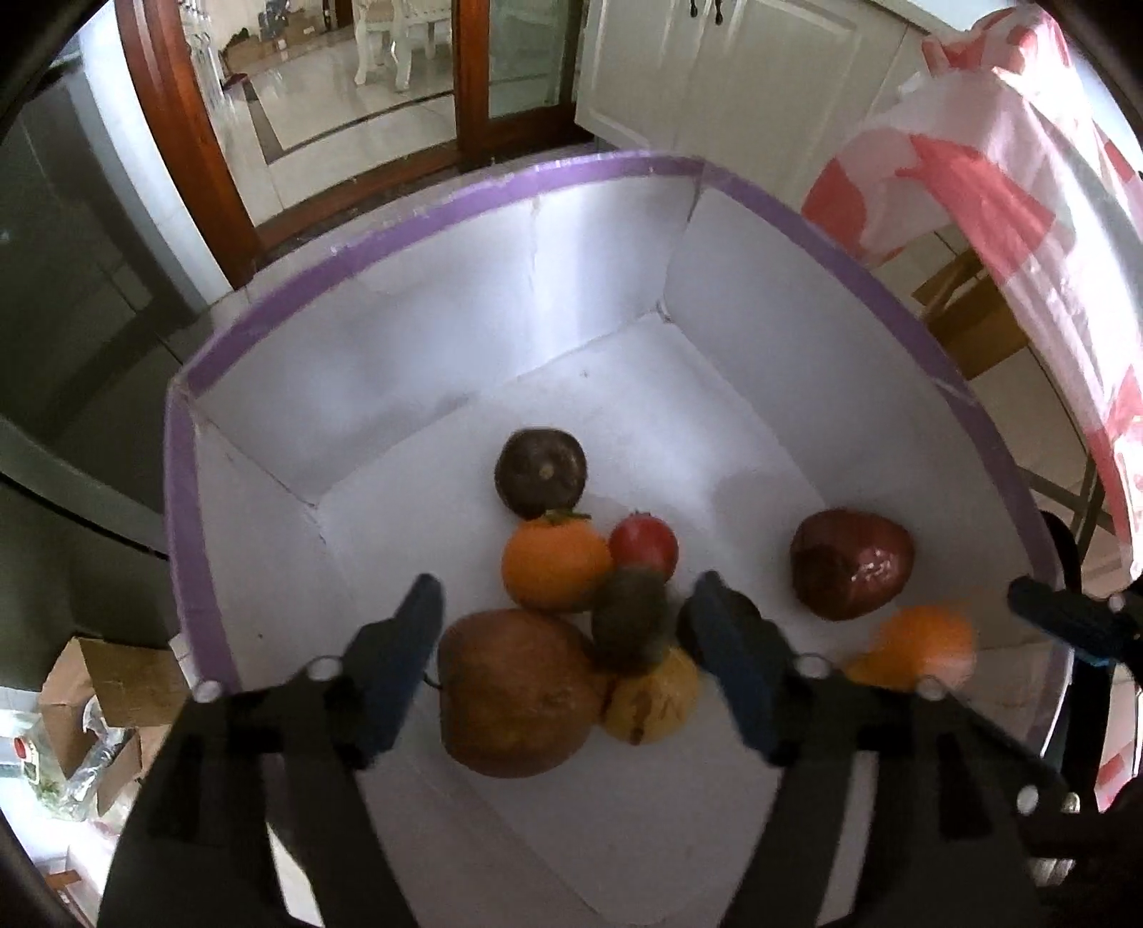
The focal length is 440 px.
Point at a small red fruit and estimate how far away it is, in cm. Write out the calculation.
Pixel: (644, 547)
Edge pixels: (610, 533), (679, 554)
Apparent span = sqrt((679 - 610)**2 + (554 - 533)**2) = 72 px
True span ~ 3.0 cm
Depth = focal length * true span / apparent span = 440 * 3.0 / 72 = 18.3 cm
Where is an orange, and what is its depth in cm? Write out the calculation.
Pixel: (554, 565)
Edge pixels: (501, 564), (614, 564)
Apparent span = 614 - 501 = 113 px
True span ~ 4.3 cm
Depth = focal length * true span / apparent span = 440 * 4.3 / 113 = 16.7 cm
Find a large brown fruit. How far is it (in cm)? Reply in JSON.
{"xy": [518, 697], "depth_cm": 12.2}
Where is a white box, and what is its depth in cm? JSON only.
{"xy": [443, 343], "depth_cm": 17.9}
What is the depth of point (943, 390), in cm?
12.8
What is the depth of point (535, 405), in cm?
22.1
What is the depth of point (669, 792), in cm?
15.5
